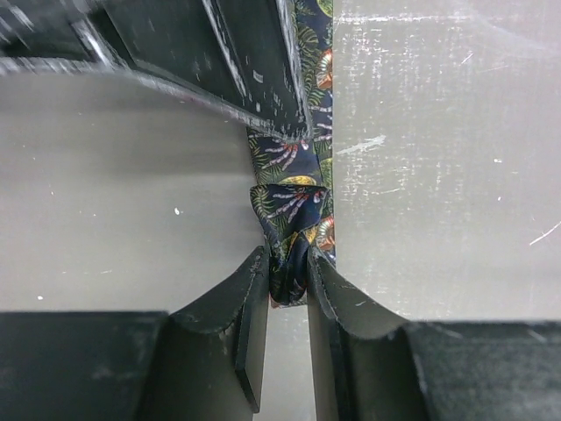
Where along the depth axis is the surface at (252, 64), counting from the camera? 12.8 cm
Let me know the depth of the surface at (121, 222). 20.7 cm
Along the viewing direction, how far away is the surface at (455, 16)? 18.3 cm
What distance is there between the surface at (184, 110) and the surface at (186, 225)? 6.8 cm
